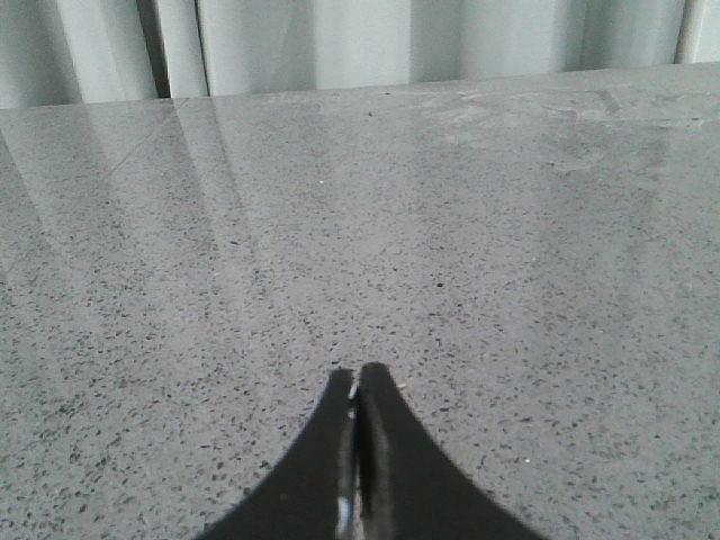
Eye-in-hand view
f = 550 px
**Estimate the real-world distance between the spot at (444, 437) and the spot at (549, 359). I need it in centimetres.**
5.9

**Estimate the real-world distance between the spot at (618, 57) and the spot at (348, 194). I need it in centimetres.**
43.5

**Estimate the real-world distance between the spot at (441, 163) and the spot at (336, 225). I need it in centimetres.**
11.8

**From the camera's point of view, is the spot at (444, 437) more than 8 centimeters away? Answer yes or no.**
yes

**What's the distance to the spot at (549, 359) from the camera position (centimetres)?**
22.1

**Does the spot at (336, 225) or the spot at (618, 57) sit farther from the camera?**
spot at (618, 57)

